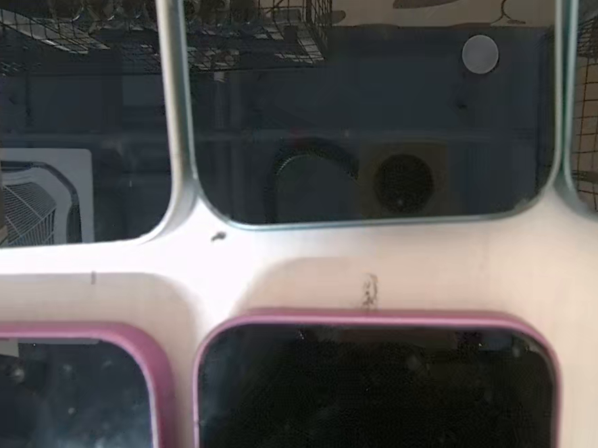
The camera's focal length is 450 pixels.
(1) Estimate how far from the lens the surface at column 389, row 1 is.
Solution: 8.5cm
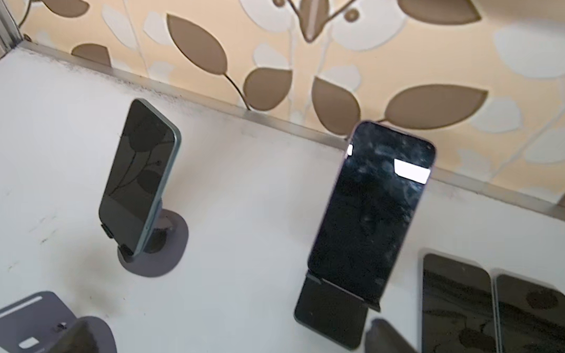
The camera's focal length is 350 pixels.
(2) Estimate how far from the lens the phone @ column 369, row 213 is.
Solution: 34.0cm
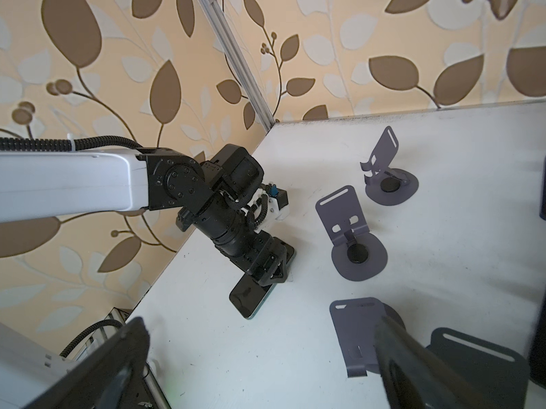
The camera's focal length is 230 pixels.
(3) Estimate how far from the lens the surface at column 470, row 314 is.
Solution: 28.9cm
